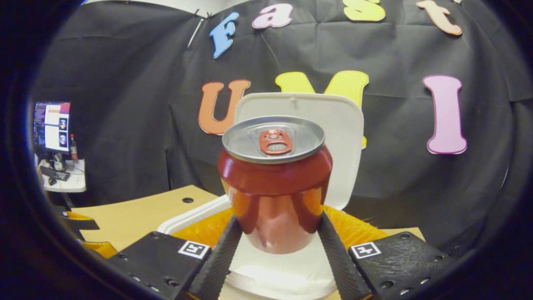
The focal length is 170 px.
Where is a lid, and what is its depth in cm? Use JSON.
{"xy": [269, 139], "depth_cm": 8.8}
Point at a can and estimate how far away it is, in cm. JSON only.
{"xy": [274, 165], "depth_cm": 7.5}
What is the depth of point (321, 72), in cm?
57.4
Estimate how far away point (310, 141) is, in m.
0.086
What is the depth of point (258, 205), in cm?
8.0
